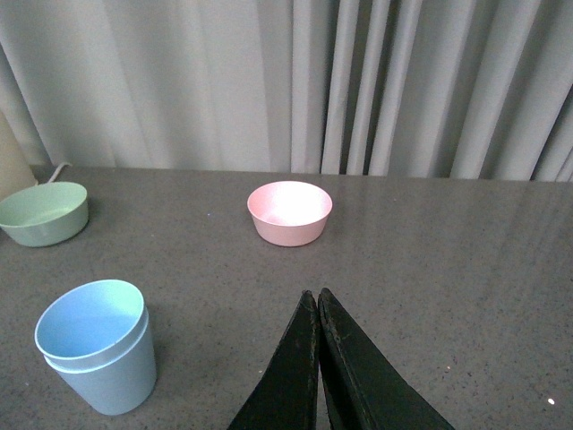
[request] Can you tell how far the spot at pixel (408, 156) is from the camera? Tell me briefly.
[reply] About 67.9 cm.
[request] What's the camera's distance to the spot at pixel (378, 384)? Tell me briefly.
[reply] 6.4 cm.
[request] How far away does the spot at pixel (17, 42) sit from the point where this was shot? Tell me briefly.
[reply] Roughly 59.1 cm.
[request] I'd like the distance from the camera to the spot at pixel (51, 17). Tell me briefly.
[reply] 57.2 cm.
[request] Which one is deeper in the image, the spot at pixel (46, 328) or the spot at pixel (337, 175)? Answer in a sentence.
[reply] The spot at pixel (337, 175) is the farther one.
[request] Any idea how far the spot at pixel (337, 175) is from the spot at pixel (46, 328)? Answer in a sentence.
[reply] The distance is about 53.3 cm.
